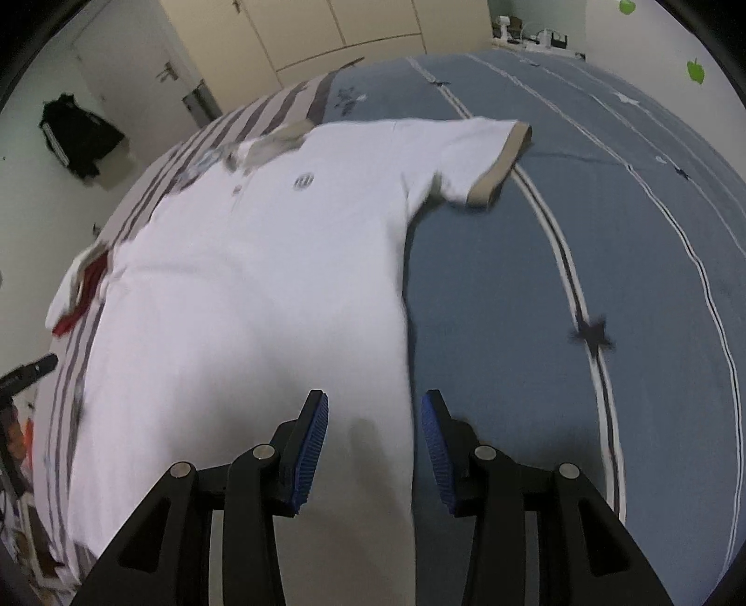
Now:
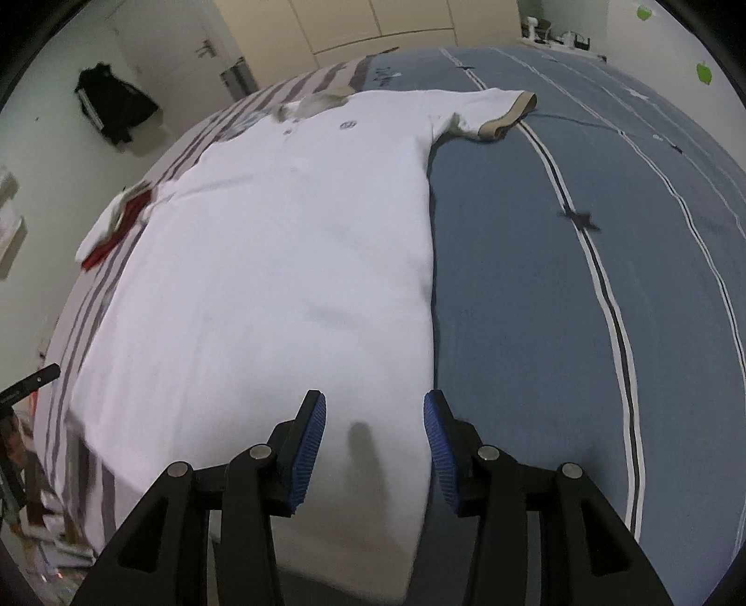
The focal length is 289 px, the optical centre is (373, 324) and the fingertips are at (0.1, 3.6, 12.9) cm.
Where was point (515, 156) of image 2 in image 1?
[512, 226]
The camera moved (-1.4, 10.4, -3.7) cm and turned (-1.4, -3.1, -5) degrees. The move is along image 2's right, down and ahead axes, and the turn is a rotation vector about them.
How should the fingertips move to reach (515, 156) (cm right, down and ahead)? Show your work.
Match in image 1: (512, 226)
Lens distortion: too large to triangulate
Depth ~ 22.7 cm
Right of the camera ~ 14.2 cm
Down from the camera ~ -16.9 cm
Offset = (right, down, depth) - fingertips = (14.2, -16.9, 22.7) - (0.1, 3.6, 12.9) = (14.1, -20.5, 9.8) cm
Would closing now pinch that exact spot? no
